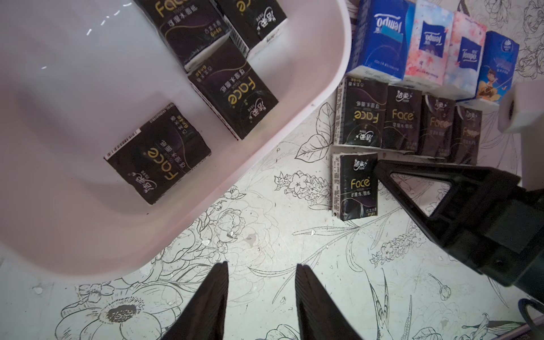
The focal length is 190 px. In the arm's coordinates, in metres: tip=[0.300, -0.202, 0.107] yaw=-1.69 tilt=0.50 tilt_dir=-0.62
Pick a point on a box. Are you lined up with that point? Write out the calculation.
Box: at (361, 97)
Spot straight below the gripper: (238, 218)
Gap right in the picture ≈ 0.117 m
Gap up in the picture ≈ 0.111 m
Picture right, in the arm's axes = (cos(yaw), sin(yaw)) = (cos(-1.69), sin(-1.69)) = (-0.119, -0.993)
Picture up, in the arm's axes = (-sin(yaw), cos(yaw)) = (0.993, -0.119)
Move = gap right × picture right + gap up × picture up = 0.117 × (-0.119, -0.993) + 0.111 × (0.993, -0.119) = (0.096, -0.129) m
Goal = tip + move = (0.300, -0.202) + (0.096, -0.129) = (0.396, -0.331) m
Length of the move = √(0.096² + (-0.129)²) = 0.161 m
Lined up (within 0.02 m)? 0.161 ≥ 0.02, so no
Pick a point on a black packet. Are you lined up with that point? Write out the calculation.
Black packet: at (165, 148)
Spot straight below the gripper: (238, 218)
Gap right in the picture ≈ -0.059 m
Gap up in the picture ≈ 0.063 m
Picture right, in the arm's axes = (cos(yaw), sin(yaw)) = (cos(-1.69), sin(-1.69)) = (-0.119, -0.993)
Picture up, in the arm's axes = (-sin(yaw), cos(yaw)) = (0.993, -0.119)
Move = gap right × picture right + gap up × picture up = -0.059 × (-0.119, -0.993) + 0.063 × (0.993, -0.119) = (0.070, 0.051) m
Goal = tip + move = (0.300, -0.202) + (0.070, 0.051) = (0.370, -0.151) m
Length of the move = √(0.070² + 0.051²) = 0.087 m
Lined up (within 0.02 m)? 0.087 ≥ 0.02, so no
